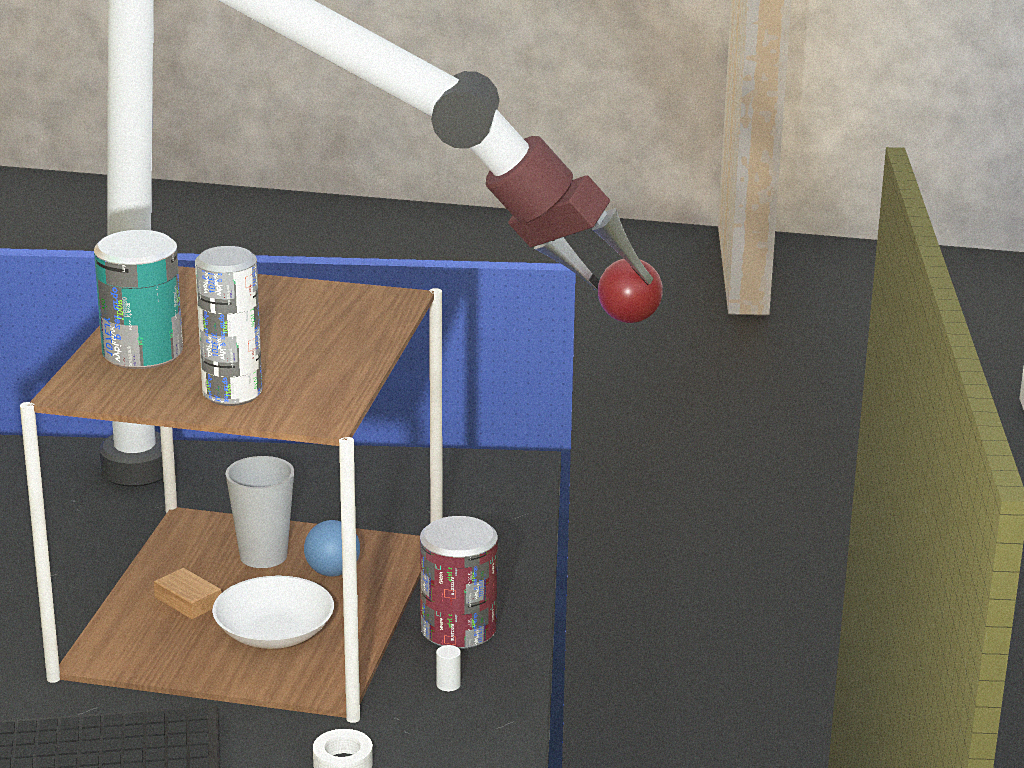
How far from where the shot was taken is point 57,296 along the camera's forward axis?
8.460 feet

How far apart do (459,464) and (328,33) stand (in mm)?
547

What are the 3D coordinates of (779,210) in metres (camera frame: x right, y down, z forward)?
(0.589, -0.382, 4.806)

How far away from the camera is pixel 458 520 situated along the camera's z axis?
2.104 meters

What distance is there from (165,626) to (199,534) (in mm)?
178

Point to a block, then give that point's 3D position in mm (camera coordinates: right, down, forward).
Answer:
[186, 593], at (-319, 205, 2136)

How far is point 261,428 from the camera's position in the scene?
1.887 m

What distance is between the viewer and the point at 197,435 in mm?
2654

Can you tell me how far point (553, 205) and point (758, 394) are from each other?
199.6cm

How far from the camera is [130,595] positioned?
7.119ft

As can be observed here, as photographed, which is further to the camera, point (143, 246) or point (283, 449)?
point (283, 449)

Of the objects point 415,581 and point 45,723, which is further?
point 415,581

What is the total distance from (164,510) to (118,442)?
101 millimetres

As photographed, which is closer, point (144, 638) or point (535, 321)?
point (144, 638)

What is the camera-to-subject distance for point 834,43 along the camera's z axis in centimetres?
461.9

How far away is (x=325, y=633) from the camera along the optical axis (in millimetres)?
2112

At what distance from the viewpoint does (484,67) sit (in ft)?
15.731

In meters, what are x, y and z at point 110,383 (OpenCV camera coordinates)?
(-0.361, 0.000, 1.962)
